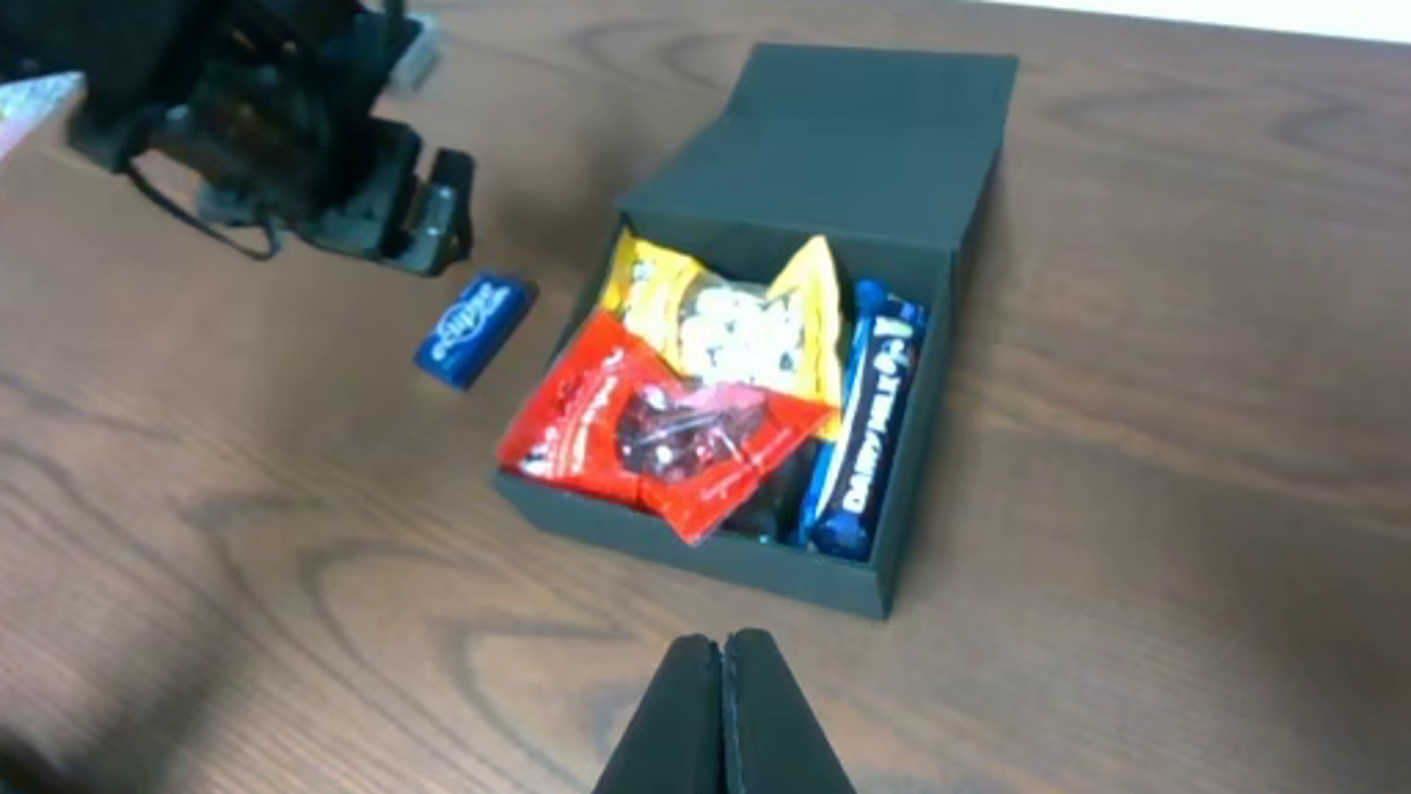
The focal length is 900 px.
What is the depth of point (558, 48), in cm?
75.5
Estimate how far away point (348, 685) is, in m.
0.494
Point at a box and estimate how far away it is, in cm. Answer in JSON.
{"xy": [847, 147], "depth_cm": 59.2}
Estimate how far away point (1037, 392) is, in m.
0.499
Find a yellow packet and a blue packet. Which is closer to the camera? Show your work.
Yellow packet: pixel (750, 334), depth ≈ 48.8 cm
Blue packet: pixel (475, 326), depth ≈ 58.1 cm
Comparison: 48.8 < 58.1
Closer: yellow packet
